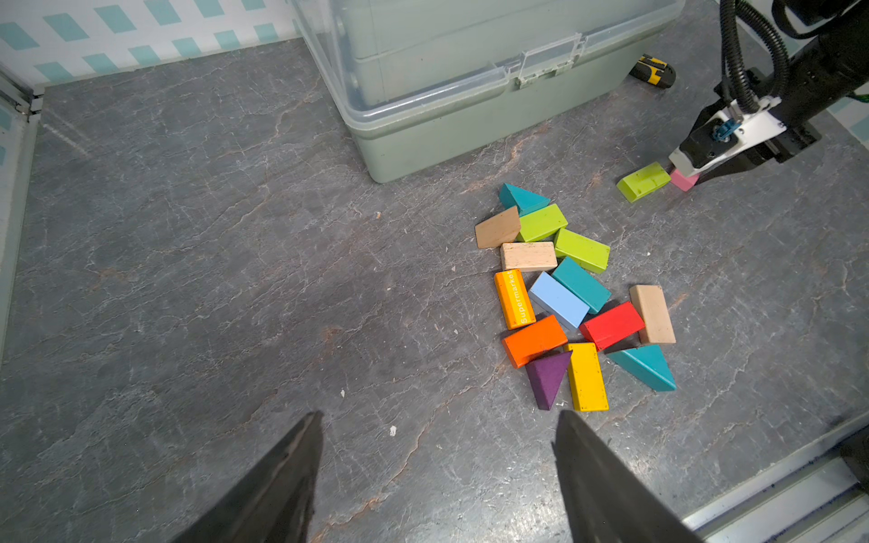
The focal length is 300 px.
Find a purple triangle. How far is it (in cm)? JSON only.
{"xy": [547, 370], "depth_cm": 28.5}
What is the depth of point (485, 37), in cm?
28.4
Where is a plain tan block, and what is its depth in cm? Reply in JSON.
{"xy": [526, 257], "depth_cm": 34.4}
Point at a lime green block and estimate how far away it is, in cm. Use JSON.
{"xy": [575, 245], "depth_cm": 35.1}
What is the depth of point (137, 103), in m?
0.42
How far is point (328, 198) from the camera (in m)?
0.38
